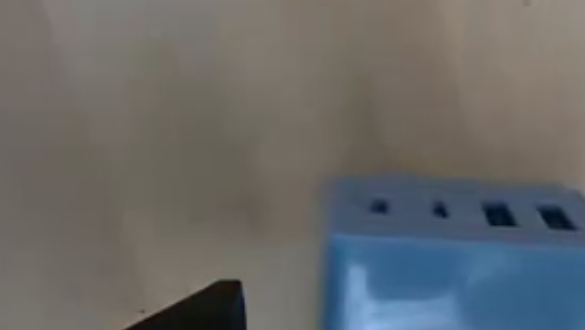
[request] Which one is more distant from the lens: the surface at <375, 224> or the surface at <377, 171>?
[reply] surface at <377, 171>
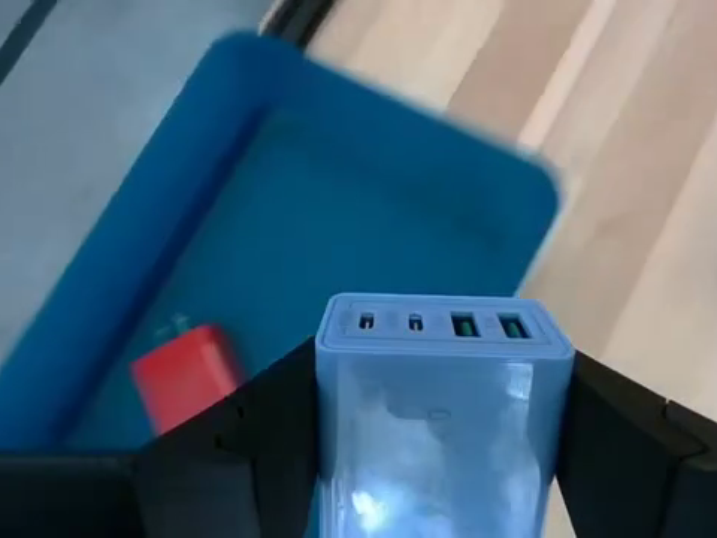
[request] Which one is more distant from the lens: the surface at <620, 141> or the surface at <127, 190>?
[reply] surface at <620, 141>
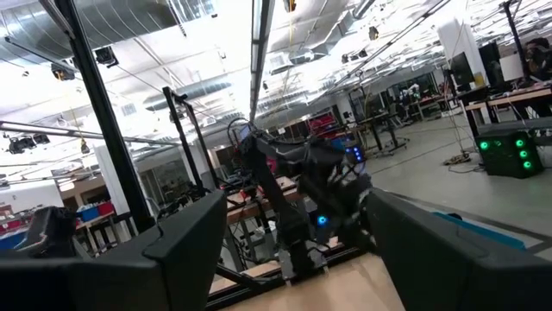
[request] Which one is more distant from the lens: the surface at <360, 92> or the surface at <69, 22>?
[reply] surface at <360, 92>
